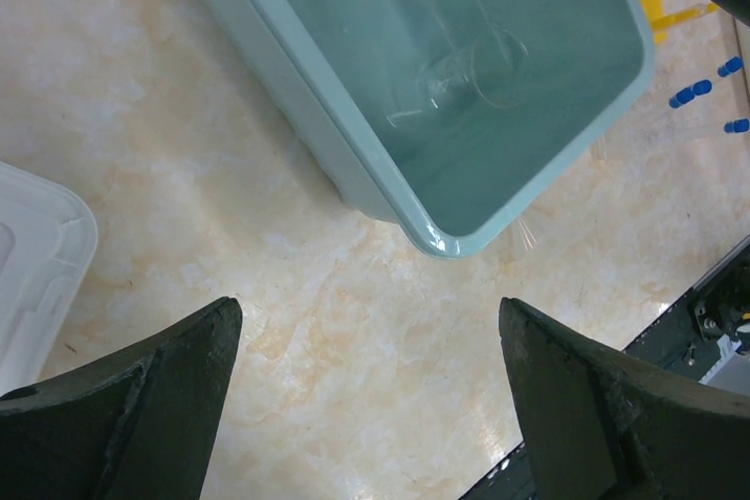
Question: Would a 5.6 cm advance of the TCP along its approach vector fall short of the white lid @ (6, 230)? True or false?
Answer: true

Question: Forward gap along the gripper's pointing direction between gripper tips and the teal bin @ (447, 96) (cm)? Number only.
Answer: 27.7

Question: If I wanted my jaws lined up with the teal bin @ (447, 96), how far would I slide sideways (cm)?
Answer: right 6.9

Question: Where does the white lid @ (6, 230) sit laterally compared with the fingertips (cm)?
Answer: left 22.2

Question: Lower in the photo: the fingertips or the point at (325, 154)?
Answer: the fingertips

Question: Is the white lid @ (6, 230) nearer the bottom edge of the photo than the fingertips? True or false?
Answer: false

